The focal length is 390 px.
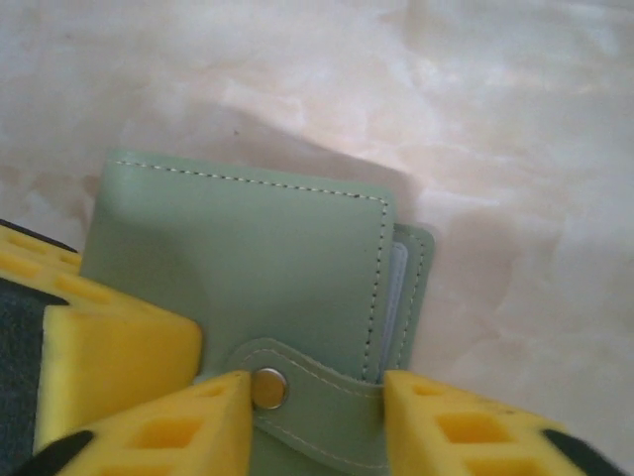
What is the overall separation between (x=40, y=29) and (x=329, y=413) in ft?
0.545

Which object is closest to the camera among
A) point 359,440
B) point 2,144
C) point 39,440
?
point 39,440

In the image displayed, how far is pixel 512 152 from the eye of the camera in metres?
0.105

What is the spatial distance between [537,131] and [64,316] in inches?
4.58

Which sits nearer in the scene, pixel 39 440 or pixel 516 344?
pixel 39 440

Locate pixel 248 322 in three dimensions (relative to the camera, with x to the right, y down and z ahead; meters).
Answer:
(-0.017, 0.020, 0.095)

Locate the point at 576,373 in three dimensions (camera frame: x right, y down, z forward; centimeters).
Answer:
(6.5, 3.3, 9.7)

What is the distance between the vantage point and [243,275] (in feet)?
0.314

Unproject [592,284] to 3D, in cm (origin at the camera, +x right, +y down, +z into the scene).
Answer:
(7.0, 1.1, 9.8)

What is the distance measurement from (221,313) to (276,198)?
3.2 centimetres

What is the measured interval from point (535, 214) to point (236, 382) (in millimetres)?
86

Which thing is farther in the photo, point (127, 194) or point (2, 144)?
point (2, 144)

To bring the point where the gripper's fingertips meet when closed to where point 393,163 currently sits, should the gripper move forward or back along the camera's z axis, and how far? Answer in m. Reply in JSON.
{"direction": "forward", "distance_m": 0.018}

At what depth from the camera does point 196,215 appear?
0.098 m

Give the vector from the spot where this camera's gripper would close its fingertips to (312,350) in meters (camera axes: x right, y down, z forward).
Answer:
(-0.002, -0.009, 0.001)

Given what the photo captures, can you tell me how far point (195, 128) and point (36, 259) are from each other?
0.063m

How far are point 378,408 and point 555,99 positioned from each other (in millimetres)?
93

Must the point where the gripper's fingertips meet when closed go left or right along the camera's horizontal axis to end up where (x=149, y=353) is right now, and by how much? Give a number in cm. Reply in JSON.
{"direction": "left", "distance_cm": 3.5}

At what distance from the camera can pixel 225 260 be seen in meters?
0.096

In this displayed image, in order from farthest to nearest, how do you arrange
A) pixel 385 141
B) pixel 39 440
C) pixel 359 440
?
pixel 385 141 → pixel 359 440 → pixel 39 440

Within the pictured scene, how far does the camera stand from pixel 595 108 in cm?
10.2

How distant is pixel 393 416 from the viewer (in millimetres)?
82

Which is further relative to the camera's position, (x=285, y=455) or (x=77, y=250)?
(x=77, y=250)

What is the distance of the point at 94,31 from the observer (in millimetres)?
137

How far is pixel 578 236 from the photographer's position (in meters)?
0.100

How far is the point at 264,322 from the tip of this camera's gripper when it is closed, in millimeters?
21

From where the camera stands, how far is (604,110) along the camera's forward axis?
0.102 meters
